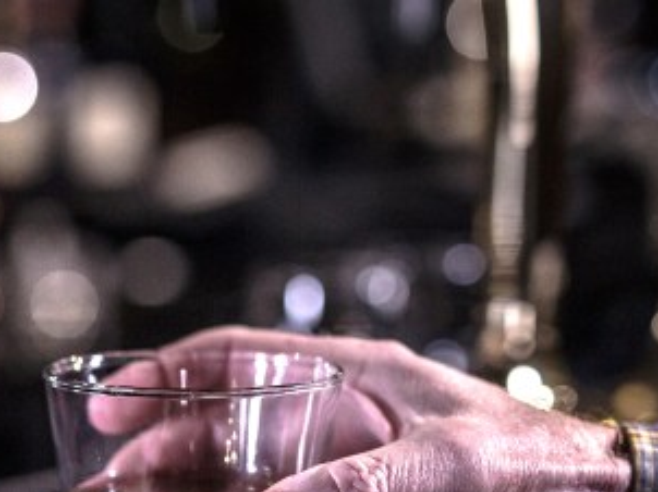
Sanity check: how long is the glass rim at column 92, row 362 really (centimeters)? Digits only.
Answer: 9.6
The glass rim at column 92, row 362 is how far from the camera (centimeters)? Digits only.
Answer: 91.5
